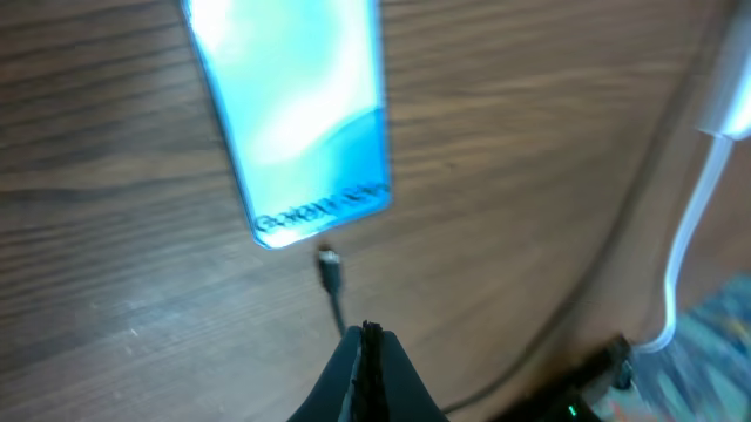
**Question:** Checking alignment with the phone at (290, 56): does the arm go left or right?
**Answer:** Left.

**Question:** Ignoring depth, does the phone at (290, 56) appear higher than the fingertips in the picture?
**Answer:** Yes.

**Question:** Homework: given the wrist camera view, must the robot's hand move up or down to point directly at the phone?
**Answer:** Up.

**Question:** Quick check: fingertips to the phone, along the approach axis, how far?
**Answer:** 0.093 m.

